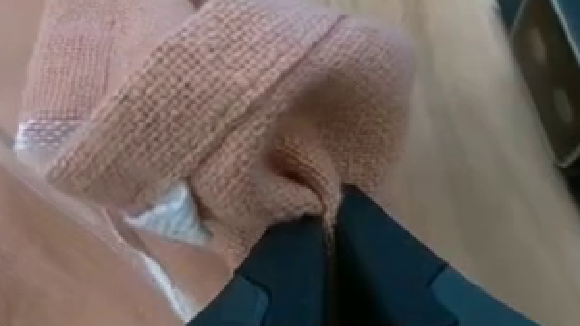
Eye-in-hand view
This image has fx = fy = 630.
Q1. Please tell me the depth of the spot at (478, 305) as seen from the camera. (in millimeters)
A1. ~69 mm

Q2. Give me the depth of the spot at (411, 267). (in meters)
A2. ~0.078 m

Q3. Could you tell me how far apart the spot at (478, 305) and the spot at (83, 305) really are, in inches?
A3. ~6.5 in

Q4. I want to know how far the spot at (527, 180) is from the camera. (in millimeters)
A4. ~188 mm

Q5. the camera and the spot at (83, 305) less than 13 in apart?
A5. yep

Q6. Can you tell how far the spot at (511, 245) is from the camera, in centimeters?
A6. ~18.4 cm

